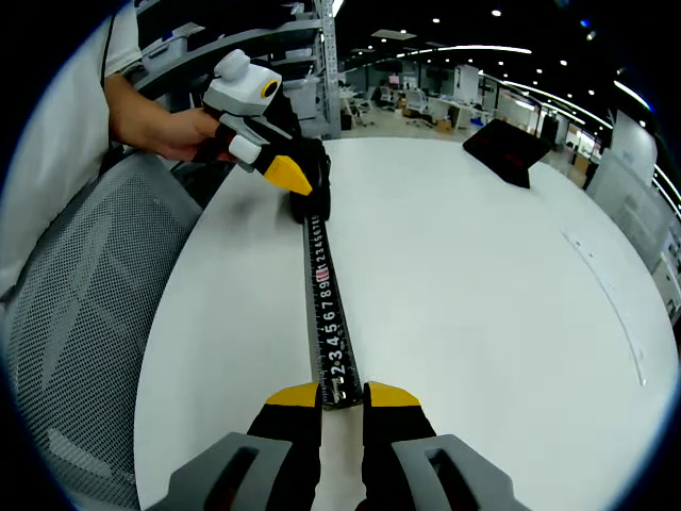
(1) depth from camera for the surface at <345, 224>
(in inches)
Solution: Approximately 9.9 inches.
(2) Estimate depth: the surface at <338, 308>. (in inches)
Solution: Approximately 6.3 inches.
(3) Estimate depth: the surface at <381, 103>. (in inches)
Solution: Approximately 165.1 inches.
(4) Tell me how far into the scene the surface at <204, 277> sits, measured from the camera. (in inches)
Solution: Approximately 8.1 inches.
